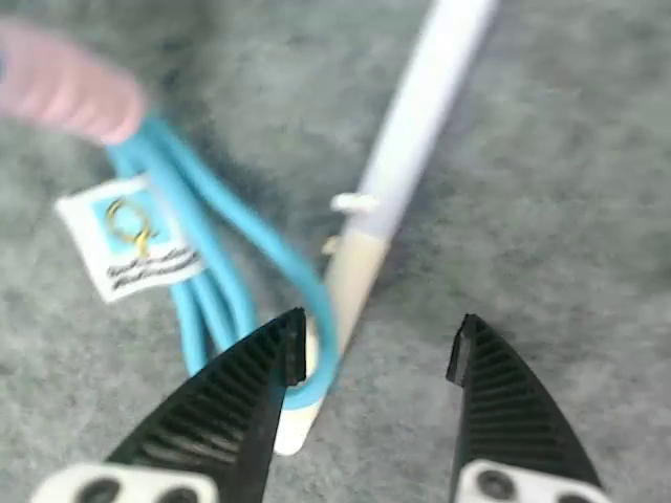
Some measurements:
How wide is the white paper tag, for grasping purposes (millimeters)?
28 millimetres
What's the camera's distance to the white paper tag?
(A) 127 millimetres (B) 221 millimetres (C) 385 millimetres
(A) 127 millimetres
